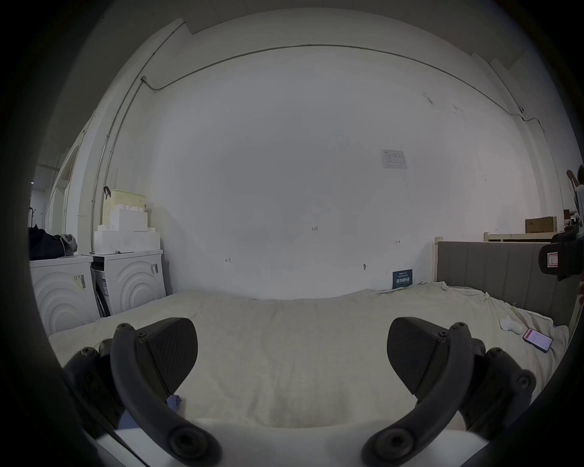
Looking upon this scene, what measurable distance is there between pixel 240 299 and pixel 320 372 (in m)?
0.806

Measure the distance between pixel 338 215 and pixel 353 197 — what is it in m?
0.171

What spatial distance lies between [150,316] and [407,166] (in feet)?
6.495

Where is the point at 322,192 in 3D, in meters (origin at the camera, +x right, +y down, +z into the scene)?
(0.207, -0.285, 1.163)

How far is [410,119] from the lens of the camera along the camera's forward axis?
3.567ft

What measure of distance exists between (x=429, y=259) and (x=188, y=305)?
1741 millimetres

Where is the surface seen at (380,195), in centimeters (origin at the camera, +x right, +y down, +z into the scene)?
(62.8, -27.8, 112.1)

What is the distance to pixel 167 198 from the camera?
1292 mm

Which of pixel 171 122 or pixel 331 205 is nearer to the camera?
pixel 331 205

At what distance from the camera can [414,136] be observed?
1087 millimetres

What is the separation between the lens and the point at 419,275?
1070 mm

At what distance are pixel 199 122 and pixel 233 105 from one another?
363 millimetres

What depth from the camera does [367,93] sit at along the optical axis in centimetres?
113.3

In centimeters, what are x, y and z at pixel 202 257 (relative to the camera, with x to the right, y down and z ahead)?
(-71.5, 18.9, 123.7)

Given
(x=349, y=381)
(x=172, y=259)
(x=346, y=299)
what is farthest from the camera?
(x=172, y=259)

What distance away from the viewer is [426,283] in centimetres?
96.8

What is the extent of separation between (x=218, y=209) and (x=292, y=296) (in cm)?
84.9

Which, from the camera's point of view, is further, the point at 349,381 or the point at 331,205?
the point at 331,205

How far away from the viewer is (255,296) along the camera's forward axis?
3.866 feet

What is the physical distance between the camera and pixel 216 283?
121.5 centimetres

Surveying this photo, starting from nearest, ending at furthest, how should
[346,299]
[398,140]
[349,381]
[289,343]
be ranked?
[349,381]
[289,343]
[346,299]
[398,140]

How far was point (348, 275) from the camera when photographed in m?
1.127

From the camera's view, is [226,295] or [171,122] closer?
[226,295]
